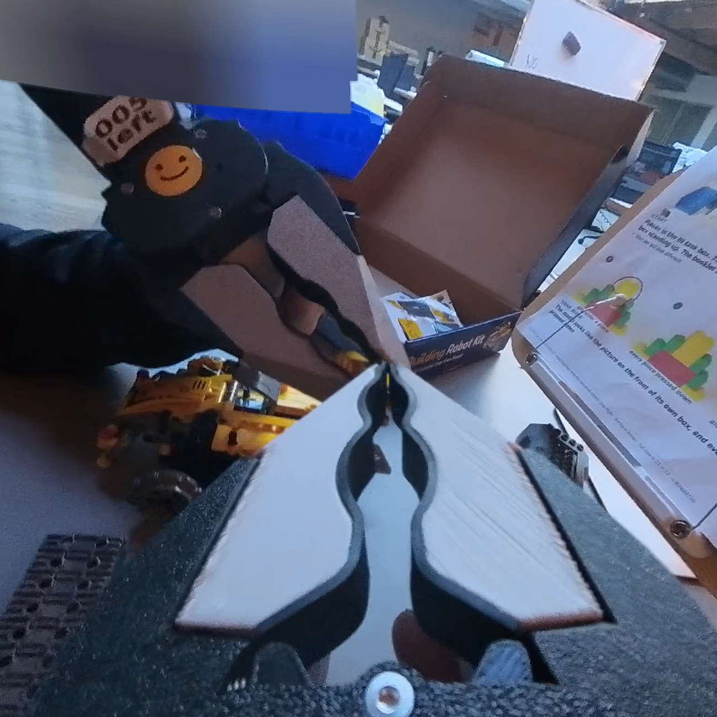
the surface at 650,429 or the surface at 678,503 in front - the surface at 678,503
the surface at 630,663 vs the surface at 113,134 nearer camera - the surface at 630,663
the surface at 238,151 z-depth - 0.21 m
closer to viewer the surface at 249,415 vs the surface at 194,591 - the surface at 194,591
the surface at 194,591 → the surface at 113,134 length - 0.20 m
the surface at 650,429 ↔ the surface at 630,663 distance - 0.32 m
